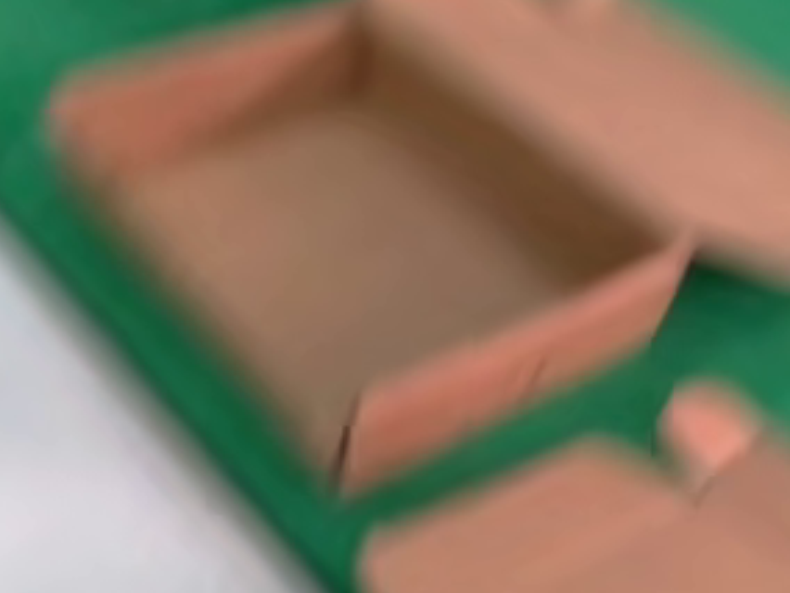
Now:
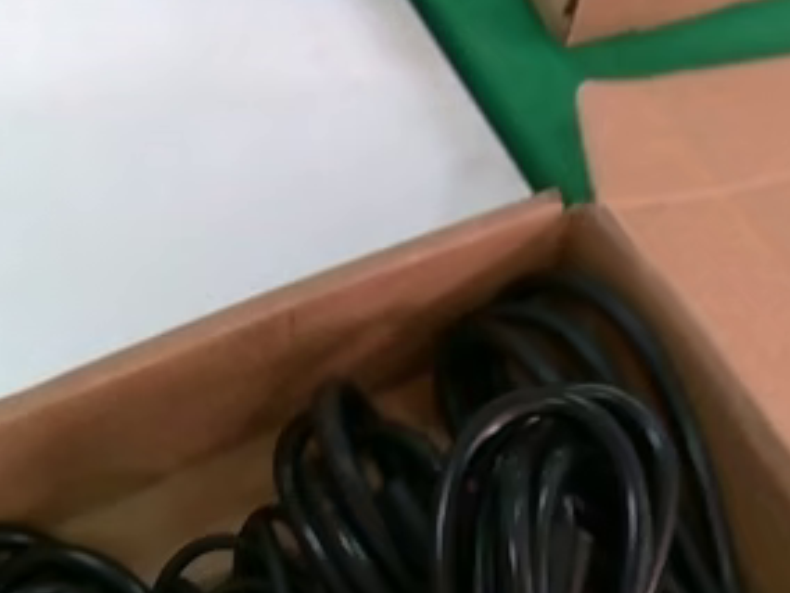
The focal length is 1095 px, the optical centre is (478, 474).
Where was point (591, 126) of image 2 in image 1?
[382, 580]
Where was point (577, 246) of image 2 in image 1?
out of view
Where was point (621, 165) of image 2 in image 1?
out of view
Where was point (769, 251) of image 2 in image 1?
out of view
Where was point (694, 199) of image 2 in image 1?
out of view
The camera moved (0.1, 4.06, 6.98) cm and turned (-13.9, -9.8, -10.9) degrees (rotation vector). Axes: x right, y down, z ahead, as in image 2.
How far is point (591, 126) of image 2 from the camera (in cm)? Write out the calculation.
Same point in image 1: (382, 580)
Lens distortion: small
Without the rotation = (382, 580) rotated by (13.9, 9.8, 10.9) degrees = (577, 312)
Parallax in y = 312 − 126 = 186 px
Pixels from centre = 312 − 474 = -162 px
Depth = (focal length × move down − pixels from centre × move ahead) ÷ parallax = (1095 × 4.06 − (-162) × 6.98) ÷ 186 = (4445.7 − (-1130.76)) ÷ 186 = 5576.46 ÷ 186 = 30.0 cm
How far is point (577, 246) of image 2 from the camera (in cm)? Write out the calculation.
Same point in image 1: out of view, so can't triangulate
Depth by eye ≈ 29.0 cm
